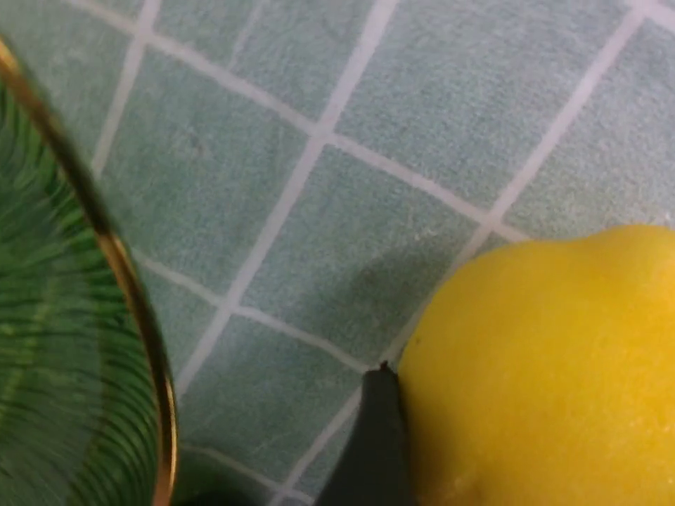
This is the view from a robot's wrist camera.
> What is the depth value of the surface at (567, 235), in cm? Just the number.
14
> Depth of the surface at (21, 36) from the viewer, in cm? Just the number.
13
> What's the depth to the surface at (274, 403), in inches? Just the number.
7
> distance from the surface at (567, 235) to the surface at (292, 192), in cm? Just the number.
6
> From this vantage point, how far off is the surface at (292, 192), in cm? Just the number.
14
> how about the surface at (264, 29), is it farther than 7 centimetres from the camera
Yes.
